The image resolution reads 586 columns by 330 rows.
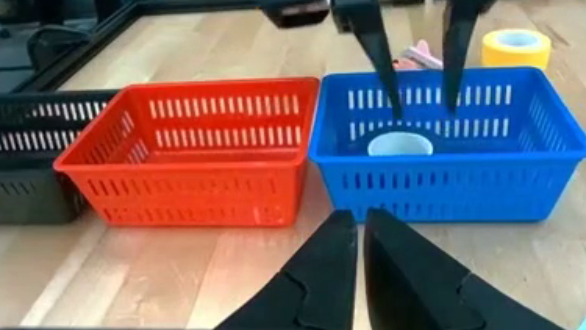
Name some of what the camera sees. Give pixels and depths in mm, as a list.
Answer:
- red basket (196, 146): 408 mm

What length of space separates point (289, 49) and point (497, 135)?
284 mm

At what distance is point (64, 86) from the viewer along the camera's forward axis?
0.557 metres

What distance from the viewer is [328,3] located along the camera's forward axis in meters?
0.327

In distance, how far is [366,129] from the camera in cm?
38.4

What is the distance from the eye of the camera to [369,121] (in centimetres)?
38.2

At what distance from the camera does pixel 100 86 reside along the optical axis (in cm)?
54.7

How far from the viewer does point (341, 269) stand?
2.98 inches

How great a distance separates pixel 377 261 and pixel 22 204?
1.027 feet

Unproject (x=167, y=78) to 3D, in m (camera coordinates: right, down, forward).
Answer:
(-0.134, -0.093, 0.545)

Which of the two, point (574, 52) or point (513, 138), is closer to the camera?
point (513, 138)

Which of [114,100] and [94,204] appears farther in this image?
[114,100]

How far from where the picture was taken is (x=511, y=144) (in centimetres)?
36.9

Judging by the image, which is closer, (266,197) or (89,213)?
(266,197)

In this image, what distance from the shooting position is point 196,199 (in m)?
0.309

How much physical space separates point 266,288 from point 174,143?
352mm

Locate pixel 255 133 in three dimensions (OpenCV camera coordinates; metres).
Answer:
(-0.029, -0.025, 0.395)

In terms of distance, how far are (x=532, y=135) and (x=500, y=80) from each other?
4.5 centimetres
